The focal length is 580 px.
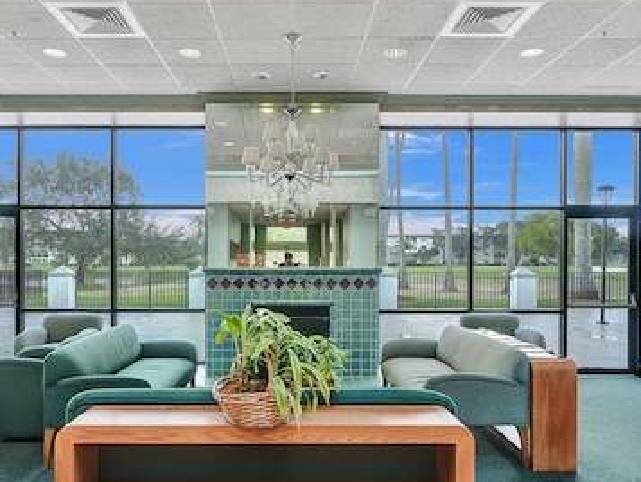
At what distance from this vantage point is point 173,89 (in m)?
6.51

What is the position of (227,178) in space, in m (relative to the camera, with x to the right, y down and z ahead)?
(-1.08, -0.70, 6.67)

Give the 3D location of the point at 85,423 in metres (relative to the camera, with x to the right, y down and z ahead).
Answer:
(-0.95, 0.74, 2.27)

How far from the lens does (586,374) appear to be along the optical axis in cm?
733

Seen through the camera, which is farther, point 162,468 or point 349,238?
point 349,238

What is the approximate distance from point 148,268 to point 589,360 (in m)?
5.85

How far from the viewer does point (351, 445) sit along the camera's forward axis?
8.08ft

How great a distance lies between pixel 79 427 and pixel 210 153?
474 cm

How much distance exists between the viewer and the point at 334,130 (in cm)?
672

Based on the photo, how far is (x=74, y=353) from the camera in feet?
13.3

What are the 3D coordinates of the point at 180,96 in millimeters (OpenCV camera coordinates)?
(-1626, -1656, 6750)

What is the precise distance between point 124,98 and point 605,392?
628cm

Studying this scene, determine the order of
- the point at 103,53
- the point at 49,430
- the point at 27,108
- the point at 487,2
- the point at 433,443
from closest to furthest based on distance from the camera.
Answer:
1. the point at 433,443
2. the point at 49,430
3. the point at 487,2
4. the point at 103,53
5. the point at 27,108

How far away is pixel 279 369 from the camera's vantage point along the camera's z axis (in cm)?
230

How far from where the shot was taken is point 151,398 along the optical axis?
2.57 m

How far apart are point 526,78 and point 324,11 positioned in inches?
108

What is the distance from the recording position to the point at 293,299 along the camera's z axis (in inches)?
255

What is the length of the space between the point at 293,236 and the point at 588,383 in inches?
150

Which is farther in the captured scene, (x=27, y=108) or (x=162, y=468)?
(x=27, y=108)

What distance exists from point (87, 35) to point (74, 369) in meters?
2.86

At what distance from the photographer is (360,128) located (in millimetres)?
6721

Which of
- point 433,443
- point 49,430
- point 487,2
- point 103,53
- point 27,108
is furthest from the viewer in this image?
point 27,108
